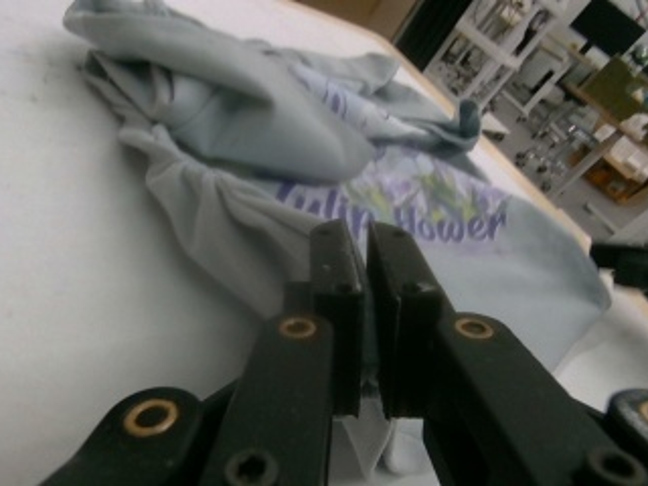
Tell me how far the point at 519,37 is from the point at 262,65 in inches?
116.17

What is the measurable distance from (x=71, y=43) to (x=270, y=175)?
13.9 centimetres

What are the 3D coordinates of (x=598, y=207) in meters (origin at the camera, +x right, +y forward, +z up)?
(2.124, 3.447, 0.274)

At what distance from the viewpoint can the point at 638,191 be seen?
379.3cm

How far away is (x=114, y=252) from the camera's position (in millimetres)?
163

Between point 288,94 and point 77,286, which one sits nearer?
point 77,286

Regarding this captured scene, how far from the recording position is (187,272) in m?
0.175

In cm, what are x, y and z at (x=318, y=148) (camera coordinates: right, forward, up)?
(-0.3, 22.1, 4.7)

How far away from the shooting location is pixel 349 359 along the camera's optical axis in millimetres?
83

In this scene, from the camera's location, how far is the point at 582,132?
3748mm

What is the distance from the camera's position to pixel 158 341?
0.148 metres

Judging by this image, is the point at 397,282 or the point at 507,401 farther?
the point at 397,282

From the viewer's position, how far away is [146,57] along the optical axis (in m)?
0.195

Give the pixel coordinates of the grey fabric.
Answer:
[367, 426]

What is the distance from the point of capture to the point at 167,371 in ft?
0.469

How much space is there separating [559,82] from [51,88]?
16.052 ft

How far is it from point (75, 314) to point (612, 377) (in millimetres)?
350

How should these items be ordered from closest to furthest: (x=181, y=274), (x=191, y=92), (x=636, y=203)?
(x=181, y=274) < (x=191, y=92) < (x=636, y=203)
